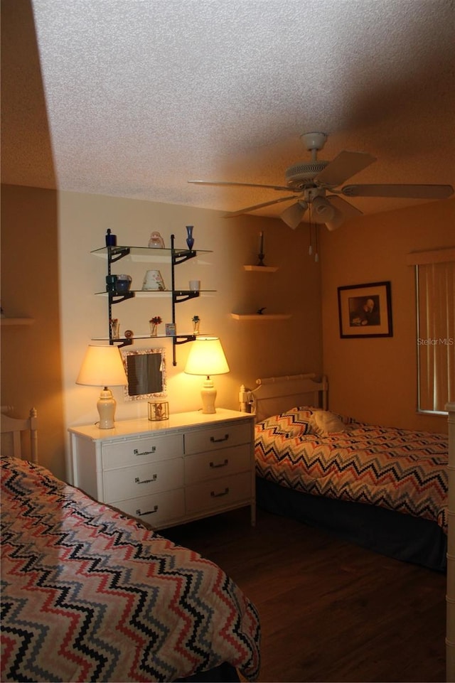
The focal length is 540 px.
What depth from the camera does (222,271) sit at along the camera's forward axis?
14.6 feet

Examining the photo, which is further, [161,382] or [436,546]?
[161,382]

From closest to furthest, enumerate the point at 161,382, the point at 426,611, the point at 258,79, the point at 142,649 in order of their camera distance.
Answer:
the point at 142,649 < the point at 258,79 < the point at 426,611 < the point at 161,382

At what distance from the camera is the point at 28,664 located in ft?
4.93

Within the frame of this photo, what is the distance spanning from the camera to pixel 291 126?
2.62m

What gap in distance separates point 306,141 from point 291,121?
0.20 metres

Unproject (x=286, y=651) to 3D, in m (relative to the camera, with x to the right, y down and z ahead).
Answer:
(0.26, 1.38, 2.42)

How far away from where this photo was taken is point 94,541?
2.13 m

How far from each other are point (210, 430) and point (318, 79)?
2337mm

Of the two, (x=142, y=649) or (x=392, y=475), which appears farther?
(x=392, y=475)

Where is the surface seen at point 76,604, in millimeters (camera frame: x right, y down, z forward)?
(-470, 817, 1686)

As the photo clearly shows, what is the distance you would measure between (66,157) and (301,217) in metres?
1.33

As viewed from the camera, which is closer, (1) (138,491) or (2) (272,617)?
(2) (272,617)

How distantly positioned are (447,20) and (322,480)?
2789mm

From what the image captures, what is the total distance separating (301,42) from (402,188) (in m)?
0.96

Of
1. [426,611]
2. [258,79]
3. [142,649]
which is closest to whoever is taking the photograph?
[142,649]

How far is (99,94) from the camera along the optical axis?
2.20 metres

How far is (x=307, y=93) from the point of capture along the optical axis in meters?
2.24

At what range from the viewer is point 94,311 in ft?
12.3

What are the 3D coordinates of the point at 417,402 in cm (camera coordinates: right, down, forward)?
(157, 50, 447)

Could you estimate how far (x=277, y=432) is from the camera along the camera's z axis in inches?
167

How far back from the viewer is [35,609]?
64.8 inches

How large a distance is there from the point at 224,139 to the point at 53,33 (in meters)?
1.16
